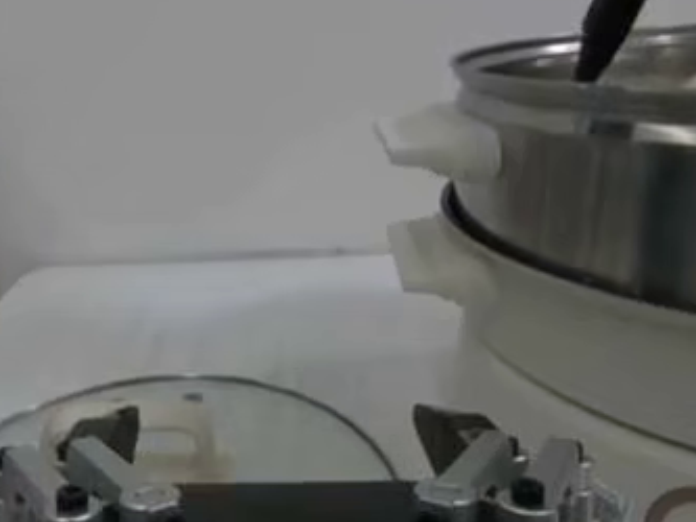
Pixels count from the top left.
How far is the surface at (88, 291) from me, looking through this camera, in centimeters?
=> 63 centimeters.
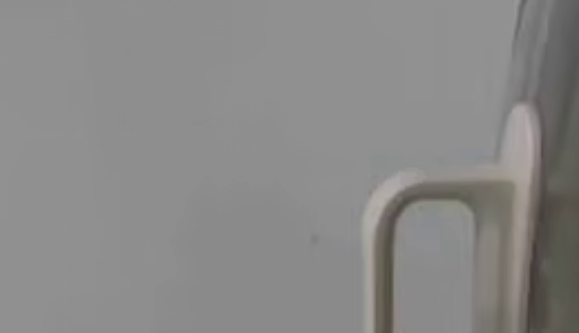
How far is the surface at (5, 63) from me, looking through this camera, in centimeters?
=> 55 centimeters.
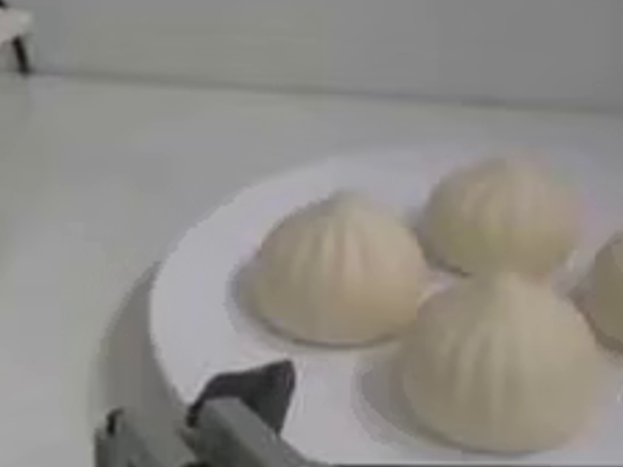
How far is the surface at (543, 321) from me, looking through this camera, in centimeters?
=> 34 centimeters.
